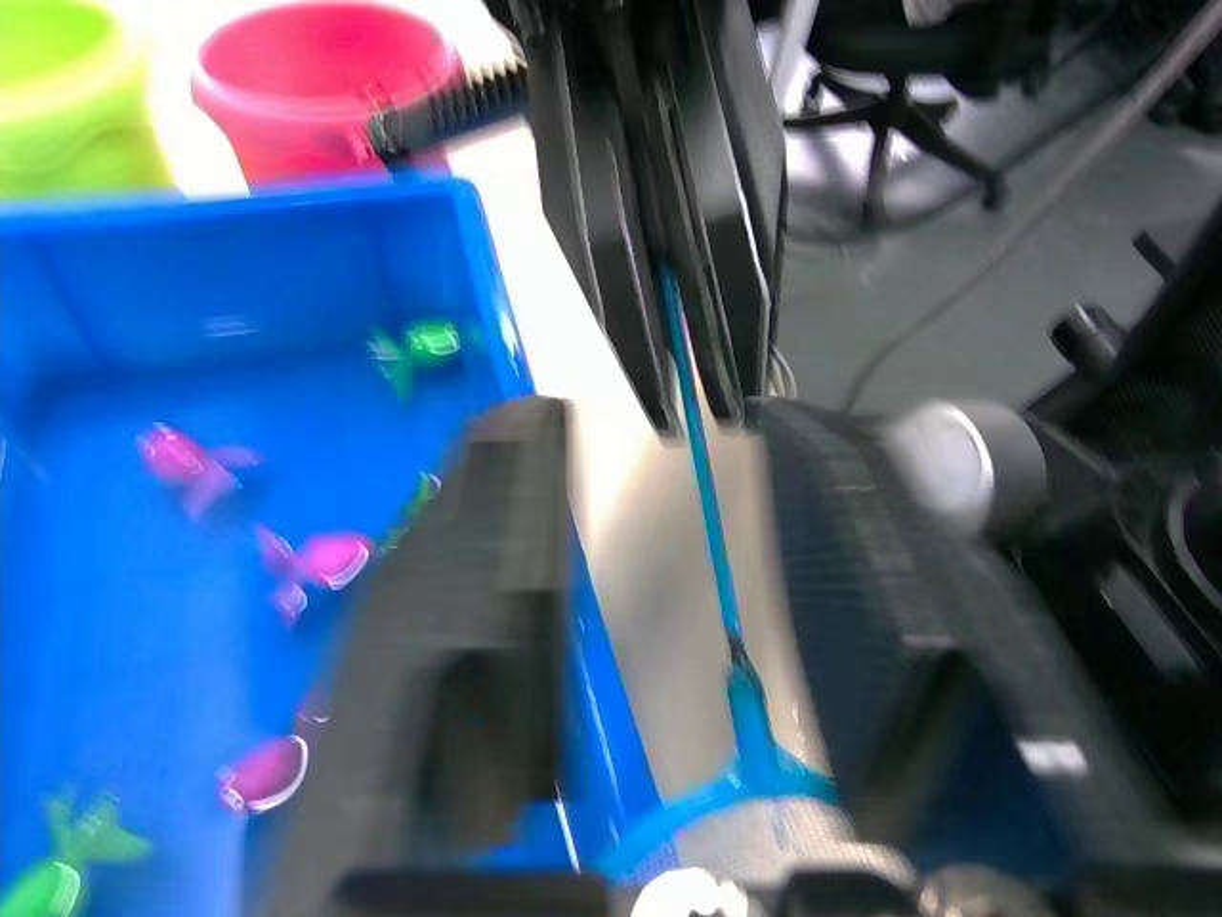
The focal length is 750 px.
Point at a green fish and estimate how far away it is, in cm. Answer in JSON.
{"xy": [430, 344], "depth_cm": 30.1}
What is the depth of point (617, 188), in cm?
10.6
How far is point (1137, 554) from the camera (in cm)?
36.3
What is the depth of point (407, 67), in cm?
34.0
